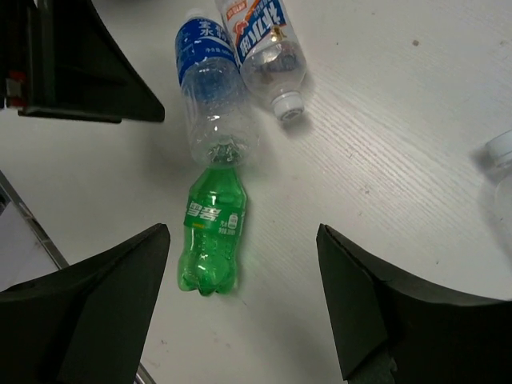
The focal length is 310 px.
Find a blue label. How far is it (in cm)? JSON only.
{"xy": [202, 39], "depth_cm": 31.8}
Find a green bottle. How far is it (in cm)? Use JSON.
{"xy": [218, 198], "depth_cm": 31.2}
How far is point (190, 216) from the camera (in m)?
0.314
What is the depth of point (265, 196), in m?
0.350
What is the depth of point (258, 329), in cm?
34.0
